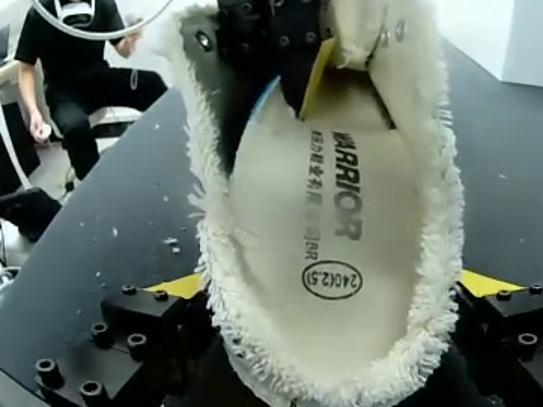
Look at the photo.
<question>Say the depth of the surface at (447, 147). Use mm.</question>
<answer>83</answer>
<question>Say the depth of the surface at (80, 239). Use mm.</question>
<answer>161</answer>
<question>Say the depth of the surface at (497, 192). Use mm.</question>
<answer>154</answer>
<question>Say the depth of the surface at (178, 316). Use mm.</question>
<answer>78</answer>
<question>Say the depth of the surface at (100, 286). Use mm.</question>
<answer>137</answer>
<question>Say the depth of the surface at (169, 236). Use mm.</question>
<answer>158</answer>
